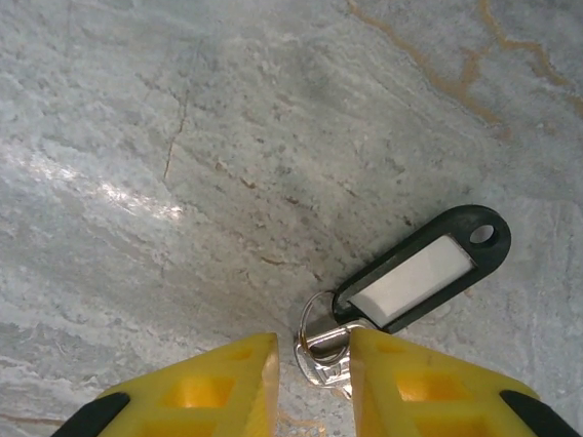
**If a banner gradually covered the image from the top down, which of the black tag at column 421, row 271 or the keys at column 326, row 360 would be hidden first?**
the black tag

**If a cover slid in from the right edge of the image, would the black tag at column 421, row 271 be hidden before or after the keys at column 326, row 360?**
before

**Which half of a non-mirrored copy of this photo contains the black tag at column 421, row 271, right or left?**
right

